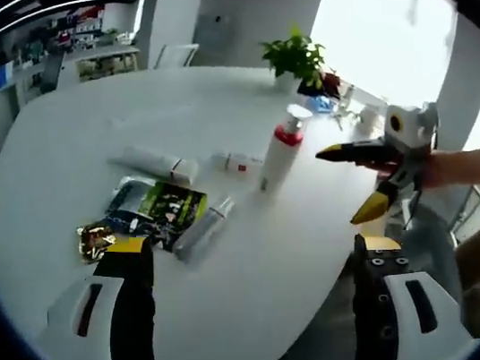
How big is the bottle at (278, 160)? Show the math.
True span ≈ 15.2 cm
Opposite edges: (266, 192), (299, 105)
Span in the image = √((299 - 266)² + (192 - 105)²) = 93 px
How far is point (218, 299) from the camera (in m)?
0.178
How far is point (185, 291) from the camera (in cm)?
17.6
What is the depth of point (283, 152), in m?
0.276
